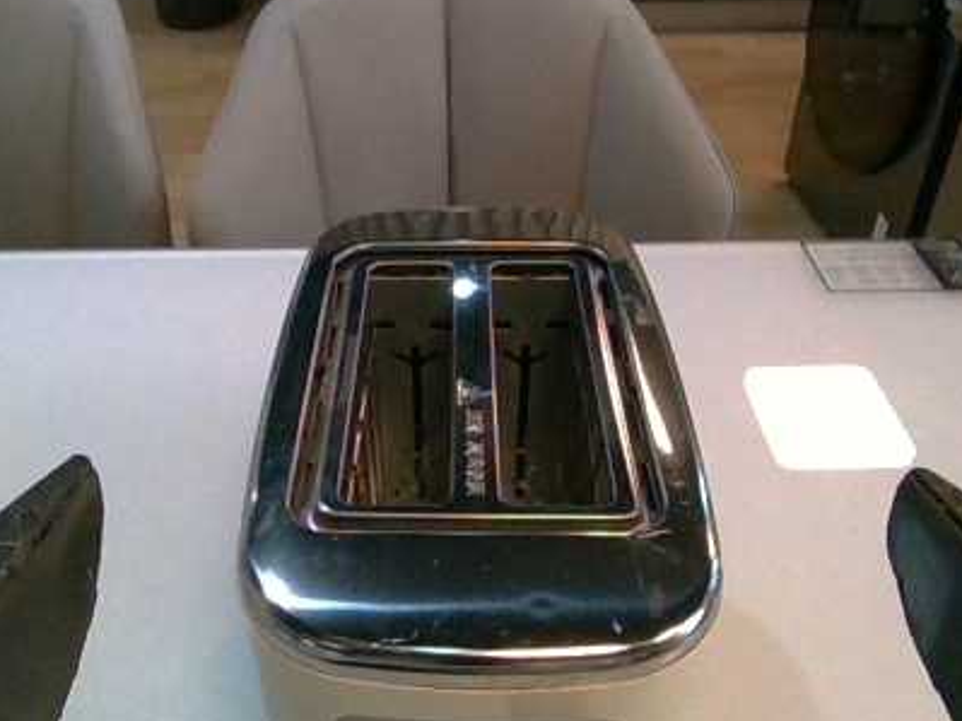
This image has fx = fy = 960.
Query: How far are the fingers' ends from the toaster located at [476, 522]?
Result: 19.9 centimetres
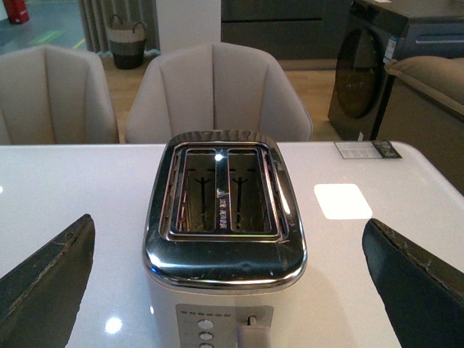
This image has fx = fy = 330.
Query: How far are the fingers' ends from the silver two-slot toaster located at [225, 226]?
Result: 21.0 centimetres
